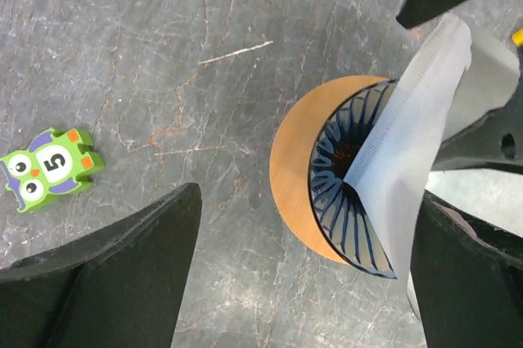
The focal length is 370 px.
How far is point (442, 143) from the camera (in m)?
0.154
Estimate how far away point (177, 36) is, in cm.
32.9
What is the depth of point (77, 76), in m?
0.320
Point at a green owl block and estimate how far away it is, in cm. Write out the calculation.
Position in the image: (48, 169)
Opposite edges: (35, 137), (63, 194)
Span in the image = √((63 - 35)² + (194 - 137)²) = 64 px
True span ≈ 5.2 cm
Distance = focal length · true span / span in the image = 370 · 5.2 / 64 = 30.1 cm
